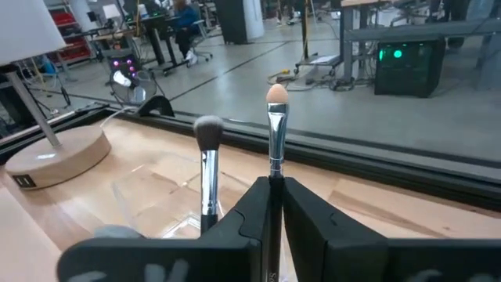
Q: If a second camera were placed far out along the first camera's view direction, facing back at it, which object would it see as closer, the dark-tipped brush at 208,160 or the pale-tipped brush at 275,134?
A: the dark-tipped brush
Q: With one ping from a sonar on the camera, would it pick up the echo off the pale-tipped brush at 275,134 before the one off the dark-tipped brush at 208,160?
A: yes
